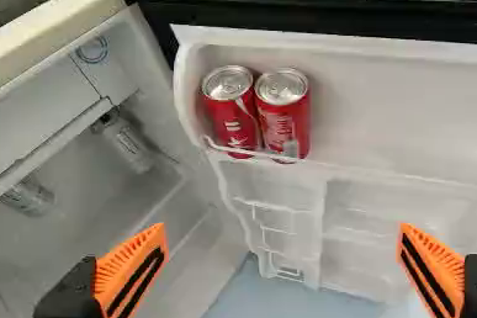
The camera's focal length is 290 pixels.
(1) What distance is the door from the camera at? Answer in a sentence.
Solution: The door sits 0.314 metres from the camera.
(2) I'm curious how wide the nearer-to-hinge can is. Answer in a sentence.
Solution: The estimated width of the nearer-to-hinge can is 0.053 metres.
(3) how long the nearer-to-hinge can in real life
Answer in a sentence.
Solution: The real-world length of the nearer-to-hinge can comes to approximately 0.091 metres.
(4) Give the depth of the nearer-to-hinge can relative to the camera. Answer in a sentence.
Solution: Along the camera's viewing axis, the nearer-to-hinge can is 0.300 metres out.
